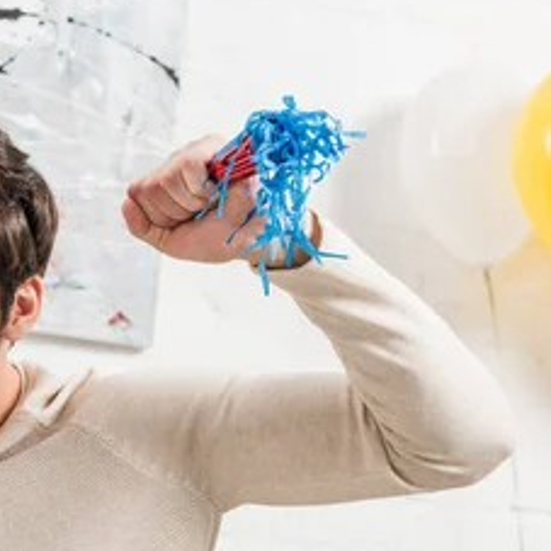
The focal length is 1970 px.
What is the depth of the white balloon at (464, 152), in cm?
317.2
